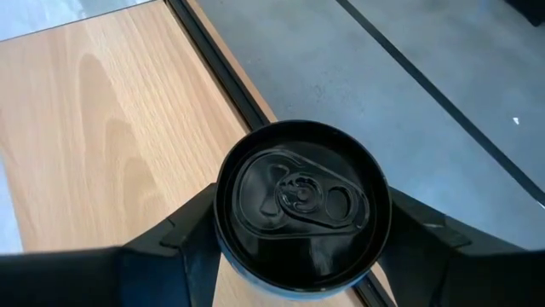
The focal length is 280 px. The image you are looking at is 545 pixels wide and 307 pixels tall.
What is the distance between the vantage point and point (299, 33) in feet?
5.057

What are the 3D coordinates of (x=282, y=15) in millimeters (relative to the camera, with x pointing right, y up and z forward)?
(61, 787, 1592)

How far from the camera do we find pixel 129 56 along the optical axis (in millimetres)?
295

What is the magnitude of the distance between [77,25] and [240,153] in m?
0.329

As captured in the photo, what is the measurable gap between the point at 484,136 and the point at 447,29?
73.7 cm

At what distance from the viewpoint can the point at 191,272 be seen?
0.069 metres

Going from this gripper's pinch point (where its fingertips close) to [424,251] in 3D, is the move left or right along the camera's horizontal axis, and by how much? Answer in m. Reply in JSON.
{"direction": "right", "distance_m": 0.030}

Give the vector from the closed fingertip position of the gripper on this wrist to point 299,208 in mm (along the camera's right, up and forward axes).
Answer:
(-2, 0, -19)

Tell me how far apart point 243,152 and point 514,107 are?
6.134ft

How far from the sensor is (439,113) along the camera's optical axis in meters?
1.375

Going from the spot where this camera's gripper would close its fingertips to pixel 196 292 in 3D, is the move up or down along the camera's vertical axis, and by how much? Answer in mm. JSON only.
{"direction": "down", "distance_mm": 19}

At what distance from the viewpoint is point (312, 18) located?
1.607m

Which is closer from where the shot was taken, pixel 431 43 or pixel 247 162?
pixel 247 162

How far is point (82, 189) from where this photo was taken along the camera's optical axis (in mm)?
231

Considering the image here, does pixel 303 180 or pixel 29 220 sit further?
pixel 29 220

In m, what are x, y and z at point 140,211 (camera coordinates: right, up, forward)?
(-0.109, -0.049, 0.227)

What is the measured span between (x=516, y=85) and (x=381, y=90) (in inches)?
31.33

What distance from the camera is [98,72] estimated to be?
0.928 feet

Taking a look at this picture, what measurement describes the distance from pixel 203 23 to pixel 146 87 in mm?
116

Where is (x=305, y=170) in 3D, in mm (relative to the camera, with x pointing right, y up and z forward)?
(12, -6, 96)

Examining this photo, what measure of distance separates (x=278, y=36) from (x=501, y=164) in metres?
1.273

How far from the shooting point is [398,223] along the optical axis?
8.4 centimetres

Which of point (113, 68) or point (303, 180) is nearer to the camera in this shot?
point (303, 180)

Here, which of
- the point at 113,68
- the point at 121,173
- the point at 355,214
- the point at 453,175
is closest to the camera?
the point at 355,214

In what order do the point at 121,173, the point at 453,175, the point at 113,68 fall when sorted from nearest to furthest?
the point at 121,173, the point at 113,68, the point at 453,175

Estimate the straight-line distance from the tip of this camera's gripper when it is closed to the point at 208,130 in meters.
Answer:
0.176

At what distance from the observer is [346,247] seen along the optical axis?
8.6 centimetres
